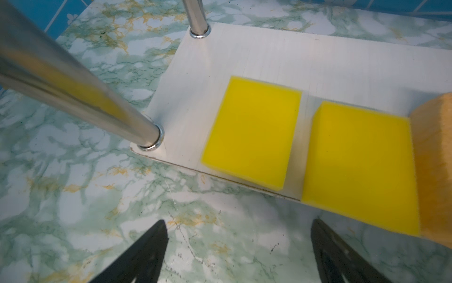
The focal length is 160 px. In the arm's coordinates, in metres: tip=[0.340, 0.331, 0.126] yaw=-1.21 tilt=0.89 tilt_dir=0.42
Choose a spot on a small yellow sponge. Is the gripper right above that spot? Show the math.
Small yellow sponge: pixel (360, 176)
Spot straight below the gripper: (243, 220)
Error right in the image ≈ 0.090 m
Error up in the image ≈ 0.030 m
Image right, in the arm's axes = (cos(yaw), sin(yaw)) = (cos(-1.21), sin(-1.21)) = (0.353, -0.936)
Image up, in the arm's axes = (-sin(yaw), cos(yaw)) = (0.936, 0.353)
Move = error right × image right + error up × image up = 0.090 × (0.353, -0.936) + 0.030 × (0.936, 0.353) = (0.060, -0.074) m
Target = tip + move = (0.340, 0.331) + (0.060, -0.074) = (0.400, 0.257) m
Distance to move = √(0.060² + (-0.074)²) = 0.095 m
Lined up (within 0.02 m)? 0.095 ≥ 0.02, so no
